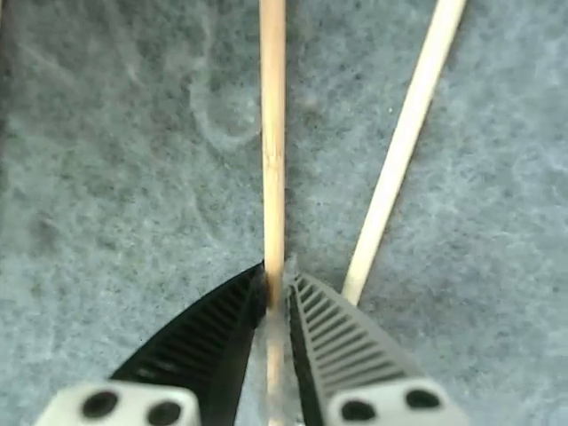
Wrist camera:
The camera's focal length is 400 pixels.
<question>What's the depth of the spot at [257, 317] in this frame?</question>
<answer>about 11.9 centimeters</answer>
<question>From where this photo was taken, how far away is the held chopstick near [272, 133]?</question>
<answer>about 10.0 centimeters</answer>
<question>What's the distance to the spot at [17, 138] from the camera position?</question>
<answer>about 10.9 centimeters</answer>
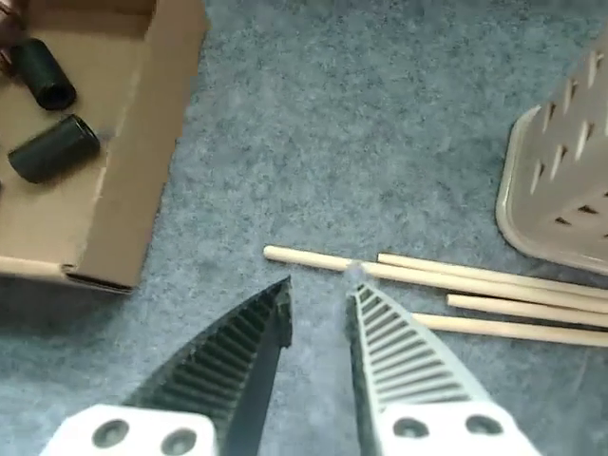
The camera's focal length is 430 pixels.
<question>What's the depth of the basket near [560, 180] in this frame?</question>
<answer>about 14.5 centimeters</answer>
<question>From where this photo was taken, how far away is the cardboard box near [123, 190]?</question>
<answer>about 16.4 centimeters</answer>
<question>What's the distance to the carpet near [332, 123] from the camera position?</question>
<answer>about 20.9 centimeters</answer>
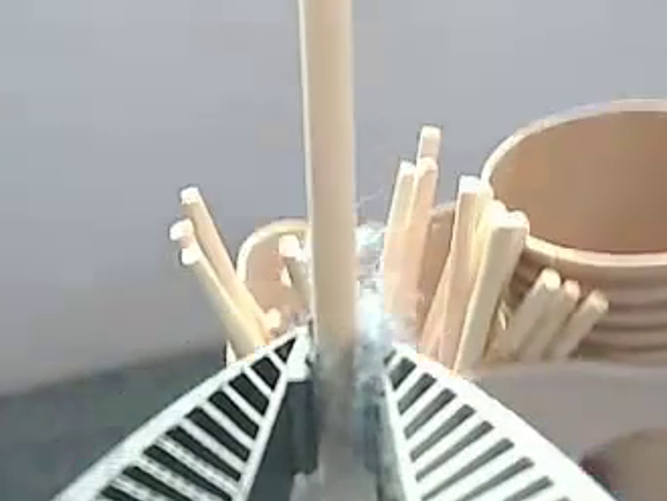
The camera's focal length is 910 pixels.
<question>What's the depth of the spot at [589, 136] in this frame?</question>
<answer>about 25.8 centimeters</answer>
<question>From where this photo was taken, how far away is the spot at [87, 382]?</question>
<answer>about 48.2 centimeters</answer>
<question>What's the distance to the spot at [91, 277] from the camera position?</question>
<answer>about 46.3 centimeters</answer>
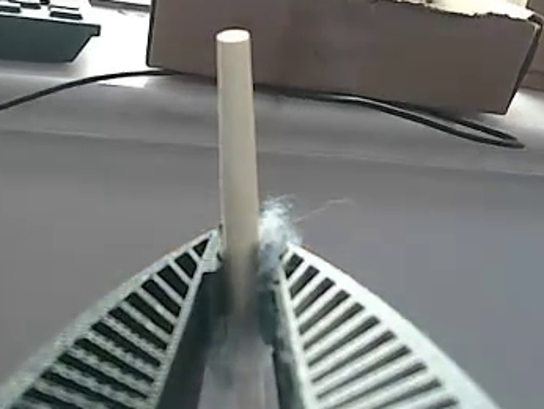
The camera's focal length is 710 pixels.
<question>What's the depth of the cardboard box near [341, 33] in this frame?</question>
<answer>about 32.4 centimeters</answer>
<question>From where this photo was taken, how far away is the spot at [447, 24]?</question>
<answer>about 32.8 centimeters</answer>
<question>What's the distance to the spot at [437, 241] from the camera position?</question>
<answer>about 42.8 centimeters</answer>
